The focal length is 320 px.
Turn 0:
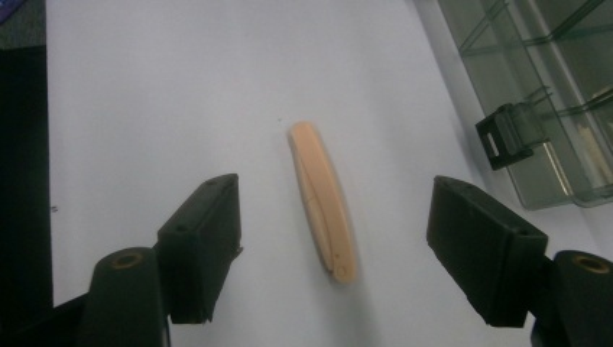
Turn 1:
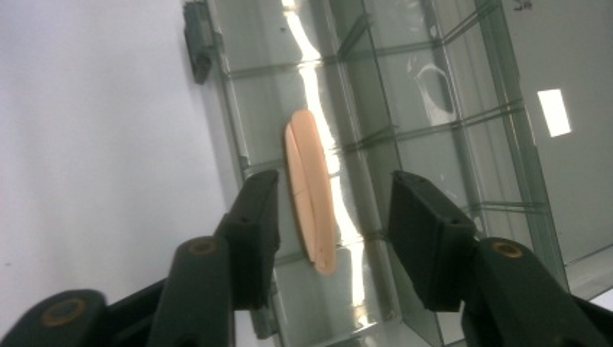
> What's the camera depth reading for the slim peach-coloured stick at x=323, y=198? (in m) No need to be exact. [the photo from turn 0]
About 0.15 m.
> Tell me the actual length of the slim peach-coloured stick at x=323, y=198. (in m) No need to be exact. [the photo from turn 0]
About 0.08 m.
